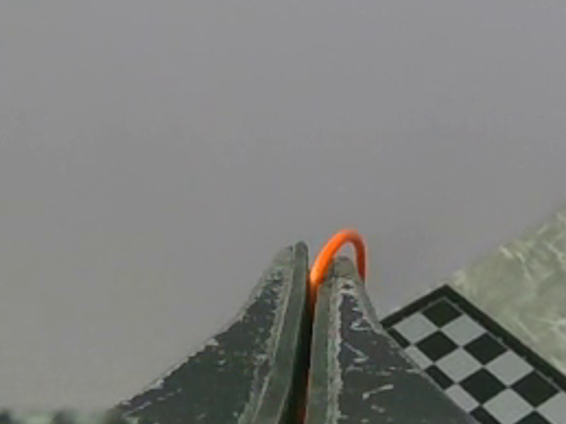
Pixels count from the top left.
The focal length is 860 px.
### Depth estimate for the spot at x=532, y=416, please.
801 mm

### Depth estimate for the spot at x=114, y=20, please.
659 mm

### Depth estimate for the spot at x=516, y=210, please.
1031 mm

